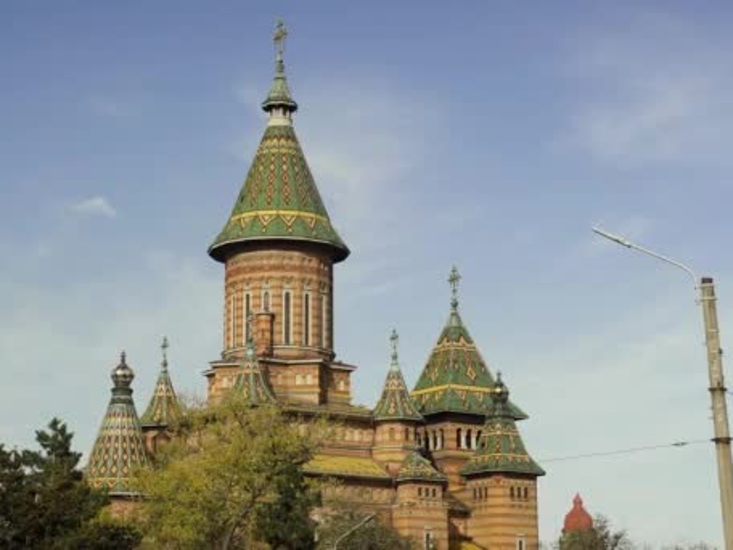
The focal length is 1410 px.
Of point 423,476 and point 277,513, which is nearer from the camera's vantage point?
point 277,513

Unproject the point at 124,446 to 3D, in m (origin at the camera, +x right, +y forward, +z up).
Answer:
(-10.98, 63.86, -7.77)

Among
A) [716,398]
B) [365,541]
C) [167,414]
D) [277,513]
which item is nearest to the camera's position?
[716,398]

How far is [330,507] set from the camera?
61.4 metres

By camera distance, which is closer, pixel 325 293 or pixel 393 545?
pixel 393 545

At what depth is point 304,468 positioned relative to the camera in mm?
63686

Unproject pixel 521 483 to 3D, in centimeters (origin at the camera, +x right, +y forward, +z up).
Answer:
(776, 7068, -1042)

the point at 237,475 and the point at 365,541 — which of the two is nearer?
the point at 237,475

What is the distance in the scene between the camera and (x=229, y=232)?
71.8 metres

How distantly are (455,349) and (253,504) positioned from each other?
114ft

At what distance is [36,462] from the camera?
4682cm

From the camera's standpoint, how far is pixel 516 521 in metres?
70.0

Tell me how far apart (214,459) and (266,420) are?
9.96ft

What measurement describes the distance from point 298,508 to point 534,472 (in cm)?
2966

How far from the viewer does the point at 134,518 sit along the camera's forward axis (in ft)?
159

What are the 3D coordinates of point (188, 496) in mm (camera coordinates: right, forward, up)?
(-5559, 44053, -6917)

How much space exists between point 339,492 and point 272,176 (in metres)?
17.7

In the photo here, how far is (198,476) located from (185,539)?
6.90 ft

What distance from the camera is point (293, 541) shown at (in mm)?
42255

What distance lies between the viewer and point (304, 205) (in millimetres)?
71963

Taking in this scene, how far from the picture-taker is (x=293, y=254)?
71144mm

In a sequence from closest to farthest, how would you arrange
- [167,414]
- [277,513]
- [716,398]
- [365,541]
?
[716,398]
[277,513]
[365,541]
[167,414]

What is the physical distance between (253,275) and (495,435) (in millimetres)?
14677
